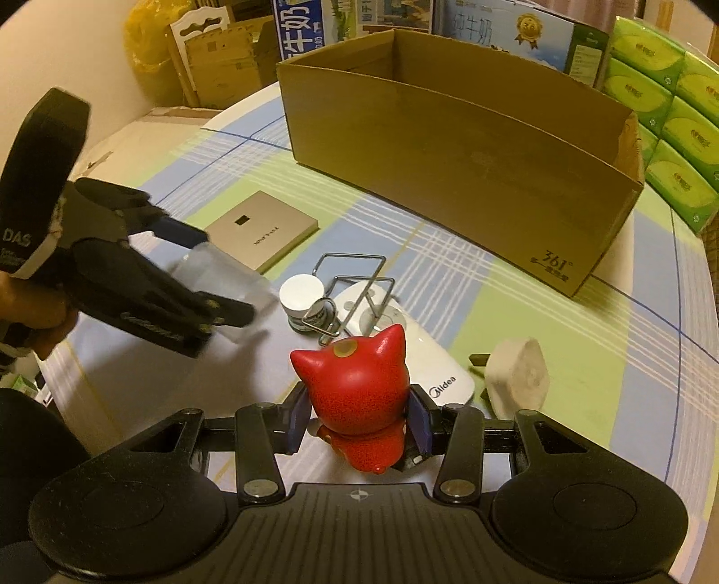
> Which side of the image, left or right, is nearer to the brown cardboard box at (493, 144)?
right
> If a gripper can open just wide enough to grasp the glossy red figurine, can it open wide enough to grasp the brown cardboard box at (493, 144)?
no
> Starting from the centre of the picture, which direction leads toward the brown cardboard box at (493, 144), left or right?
right
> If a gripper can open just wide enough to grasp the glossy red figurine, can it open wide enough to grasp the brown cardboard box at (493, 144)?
no
